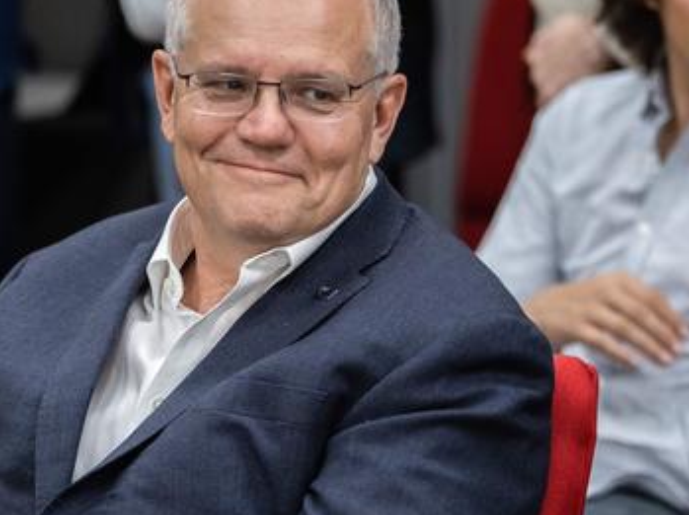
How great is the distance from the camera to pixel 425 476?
3103 mm

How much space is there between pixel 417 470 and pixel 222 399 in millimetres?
237

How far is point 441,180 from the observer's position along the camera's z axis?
7.91 metres

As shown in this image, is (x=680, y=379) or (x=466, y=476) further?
(x=680, y=379)

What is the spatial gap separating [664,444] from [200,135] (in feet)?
3.58

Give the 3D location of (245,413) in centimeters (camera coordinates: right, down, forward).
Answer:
(-9, 15, 322)

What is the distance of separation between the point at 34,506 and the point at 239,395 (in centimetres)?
29

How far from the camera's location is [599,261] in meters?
4.67

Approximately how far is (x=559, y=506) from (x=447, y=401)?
7.6 inches

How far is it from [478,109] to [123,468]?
2.86 metres

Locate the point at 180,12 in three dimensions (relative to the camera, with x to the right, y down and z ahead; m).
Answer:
(-0.17, -0.25, 3.49)

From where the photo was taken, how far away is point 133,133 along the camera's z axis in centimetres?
697

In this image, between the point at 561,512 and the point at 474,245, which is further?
the point at 474,245

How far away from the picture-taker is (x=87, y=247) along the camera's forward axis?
3.76m

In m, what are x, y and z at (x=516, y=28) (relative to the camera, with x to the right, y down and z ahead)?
(0.30, -0.40, 6.06)

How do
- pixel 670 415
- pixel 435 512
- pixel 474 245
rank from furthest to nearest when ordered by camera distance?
pixel 474 245 > pixel 670 415 > pixel 435 512

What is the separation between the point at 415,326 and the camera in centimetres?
323

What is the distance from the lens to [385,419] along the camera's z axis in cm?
315

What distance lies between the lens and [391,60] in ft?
11.5

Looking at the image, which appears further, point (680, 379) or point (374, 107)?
point (680, 379)

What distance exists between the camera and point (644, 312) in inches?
172

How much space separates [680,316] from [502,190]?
1627mm

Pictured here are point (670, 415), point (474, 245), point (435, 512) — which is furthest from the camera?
point (474, 245)
